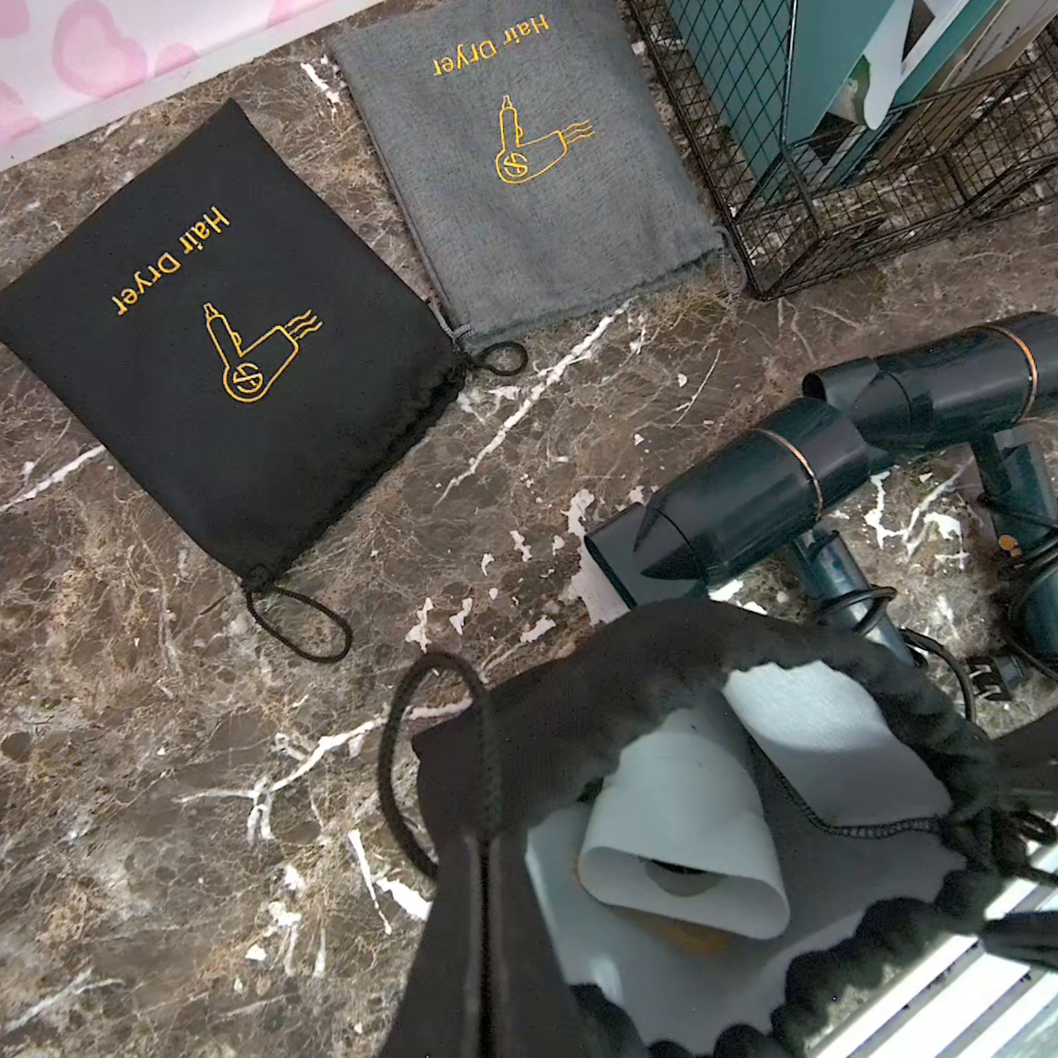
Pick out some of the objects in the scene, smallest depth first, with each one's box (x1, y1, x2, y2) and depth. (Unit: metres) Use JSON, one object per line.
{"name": "teal folder", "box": [822, 0, 1006, 187], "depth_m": 0.359}
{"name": "teal folder", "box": [666, 0, 891, 178], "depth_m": 0.391}
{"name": "gray drawstring bag", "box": [333, 0, 722, 347], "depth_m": 0.420}

